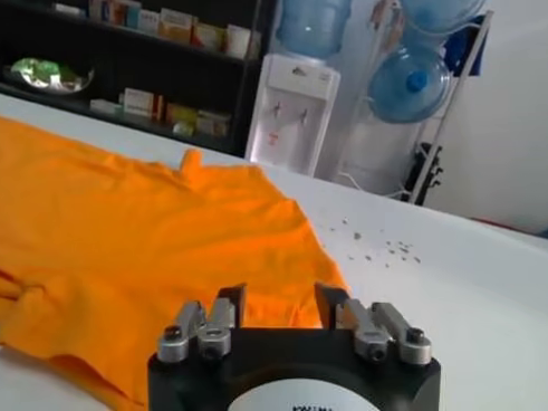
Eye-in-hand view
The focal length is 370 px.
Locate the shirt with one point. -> <94, 223>
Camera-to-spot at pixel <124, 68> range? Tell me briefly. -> Roughly 1.82 m from the viewpoint.
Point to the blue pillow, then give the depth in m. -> This image doesn't seem to have a blue pillow in it.
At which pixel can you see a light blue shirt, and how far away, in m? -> I can't spot any light blue shirt.
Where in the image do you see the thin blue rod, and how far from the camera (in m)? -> I can't spot any thin blue rod.
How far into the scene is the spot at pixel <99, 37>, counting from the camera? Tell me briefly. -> The camera is 1.78 m from the spot at pixel <99, 37>.
